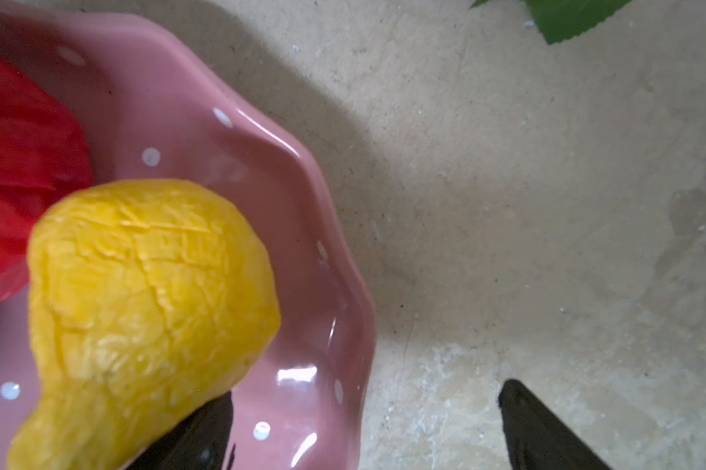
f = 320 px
Give the fingertip-relative position of the fruit bowl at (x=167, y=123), gripper frame. Give it in metres. -> Left 0.064 meters, then up 0.069 meters, then forward 0.041 meters.
Looking at this photo, what's the depth of the yellow lemon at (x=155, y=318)? Give it in metres. -> About 0.062 meters.
For alignment with the yellow lemon, is a left correction of the hand required? (yes/no) -> Yes.
